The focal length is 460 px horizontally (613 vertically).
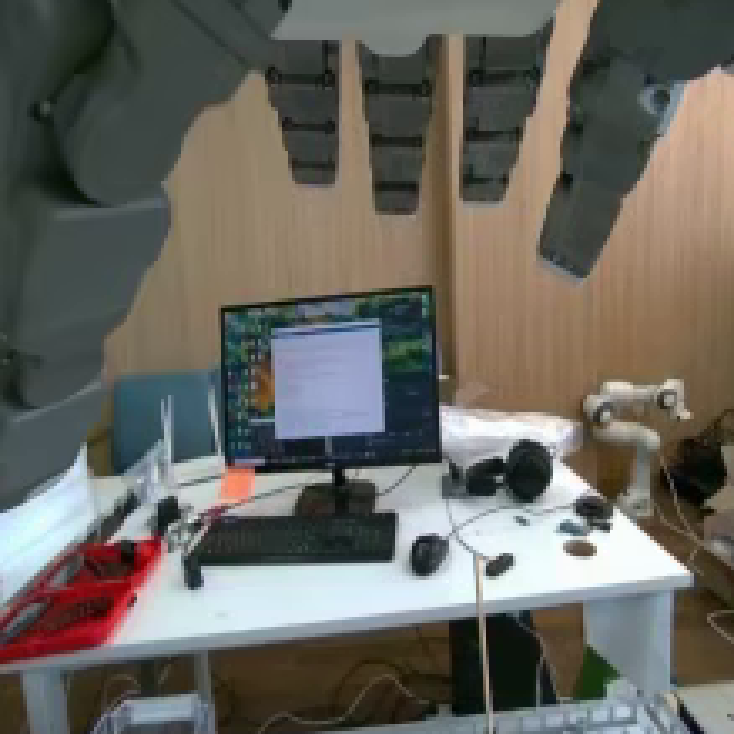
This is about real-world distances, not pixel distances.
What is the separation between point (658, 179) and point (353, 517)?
107.34 inches

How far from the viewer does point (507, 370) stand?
269.6cm

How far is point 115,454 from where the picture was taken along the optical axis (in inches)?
100.33

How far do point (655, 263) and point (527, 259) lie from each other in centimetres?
85.8

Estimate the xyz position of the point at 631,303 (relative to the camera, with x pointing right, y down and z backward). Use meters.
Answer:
(1.641, -0.297, -2.807)

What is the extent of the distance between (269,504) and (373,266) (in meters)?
1.827

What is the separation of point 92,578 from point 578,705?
91.0cm

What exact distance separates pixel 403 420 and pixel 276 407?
0.321 m

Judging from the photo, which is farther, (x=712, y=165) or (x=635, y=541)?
(x=712, y=165)

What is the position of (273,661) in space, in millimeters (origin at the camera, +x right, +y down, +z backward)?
(-381, 902, -1858)

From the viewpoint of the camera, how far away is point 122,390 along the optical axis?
2608 mm

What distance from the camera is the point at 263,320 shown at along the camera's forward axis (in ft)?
3.838

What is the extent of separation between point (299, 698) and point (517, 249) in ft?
6.779

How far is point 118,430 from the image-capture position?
2.561 metres

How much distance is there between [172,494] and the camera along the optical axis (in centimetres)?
128.7

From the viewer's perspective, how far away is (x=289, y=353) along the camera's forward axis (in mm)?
1160

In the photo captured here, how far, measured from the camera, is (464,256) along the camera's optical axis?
2636mm

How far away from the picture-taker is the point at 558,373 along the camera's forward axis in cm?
273.5

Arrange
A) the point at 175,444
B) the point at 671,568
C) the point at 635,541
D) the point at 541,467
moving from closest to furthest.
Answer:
the point at 671,568, the point at 635,541, the point at 541,467, the point at 175,444

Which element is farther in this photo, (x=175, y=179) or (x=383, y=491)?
(x=175, y=179)

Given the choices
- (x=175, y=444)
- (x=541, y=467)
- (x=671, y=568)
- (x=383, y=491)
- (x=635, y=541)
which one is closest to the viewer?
(x=671, y=568)

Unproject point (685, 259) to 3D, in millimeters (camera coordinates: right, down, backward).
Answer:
(1989, -505, -2819)

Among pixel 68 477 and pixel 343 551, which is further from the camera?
pixel 68 477
